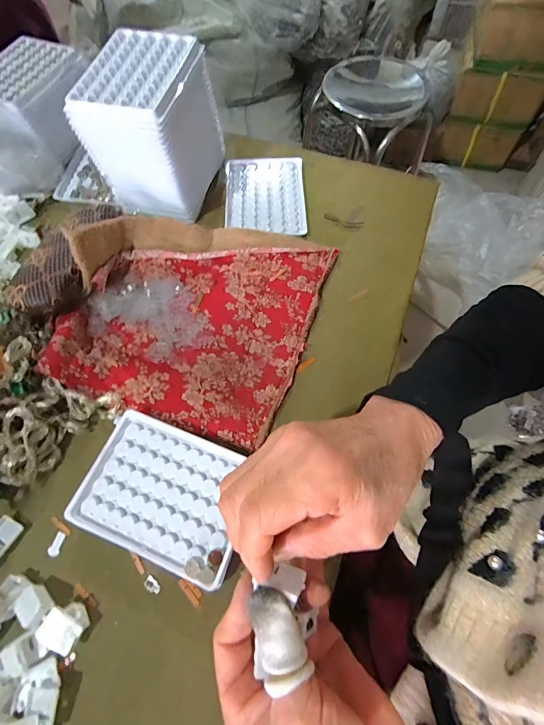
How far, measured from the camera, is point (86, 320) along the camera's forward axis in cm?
36.5

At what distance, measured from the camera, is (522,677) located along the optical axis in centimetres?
15.6

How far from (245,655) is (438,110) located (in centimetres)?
178.1

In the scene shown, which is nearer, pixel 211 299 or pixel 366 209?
pixel 211 299

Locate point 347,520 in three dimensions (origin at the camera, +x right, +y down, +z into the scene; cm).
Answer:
(3.8, 8.0, 18.4)

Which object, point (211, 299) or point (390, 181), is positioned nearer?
point (211, 299)

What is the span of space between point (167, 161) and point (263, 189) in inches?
5.32

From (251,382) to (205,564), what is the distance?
0.152m

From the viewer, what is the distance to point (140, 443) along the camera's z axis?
30.6 centimetres

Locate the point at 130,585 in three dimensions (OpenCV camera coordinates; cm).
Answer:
(-11.0, 17.3, 28.1)

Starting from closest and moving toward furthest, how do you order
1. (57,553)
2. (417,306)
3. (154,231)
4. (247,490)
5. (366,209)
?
(247,490) → (57,553) → (154,231) → (366,209) → (417,306)

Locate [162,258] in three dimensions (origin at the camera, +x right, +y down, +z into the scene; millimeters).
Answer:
(-120, -114, 399)

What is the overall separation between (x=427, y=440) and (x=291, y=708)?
0.147m

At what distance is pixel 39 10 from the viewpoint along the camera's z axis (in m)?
0.807

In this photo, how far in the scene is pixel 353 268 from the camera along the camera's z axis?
0.401m

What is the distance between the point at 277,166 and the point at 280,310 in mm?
220

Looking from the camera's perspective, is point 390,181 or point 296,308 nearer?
point 296,308

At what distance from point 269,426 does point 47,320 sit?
25.1 cm

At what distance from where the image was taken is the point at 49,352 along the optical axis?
32.1cm

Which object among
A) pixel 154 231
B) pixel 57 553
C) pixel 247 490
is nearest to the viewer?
pixel 247 490

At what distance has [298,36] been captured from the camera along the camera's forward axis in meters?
1.232

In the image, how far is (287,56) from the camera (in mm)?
1287

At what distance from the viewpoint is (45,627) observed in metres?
0.258
